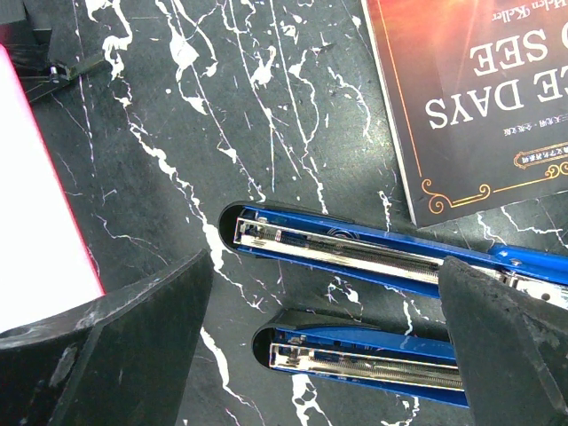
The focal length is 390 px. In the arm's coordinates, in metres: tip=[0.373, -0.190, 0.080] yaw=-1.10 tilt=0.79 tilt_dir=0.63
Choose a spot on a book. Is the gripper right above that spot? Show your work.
Book: pixel (548, 92)
Spot straight below the gripper: (335, 245)
Gap right in the image ~ 0.098 m
Gap up in the image ~ 0.073 m
Image right, in the arm's axes = (cos(yaw), sin(yaw)) = (cos(-1.10), sin(-1.10)) = (0.454, -0.891)
Image up, in the arm's axes = (-sin(yaw), cos(yaw)) = (0.891, 0.454)
Move = gap right * image right + gap up * image up = 0.098 * (0.454, -0.891) + 0.073 * (0.891, 0.454) = (0.110, -0.054) m
Goal = tip + move = (0.373, -0.190) + (0.110, -0.054) = (0.483, -0.244) m
Length of the move = sqrt(0.110**2 + (-0.054)**2) = 0.123 m
Lined up (within 0.02 m)? 0.123 >= 0.02, so no
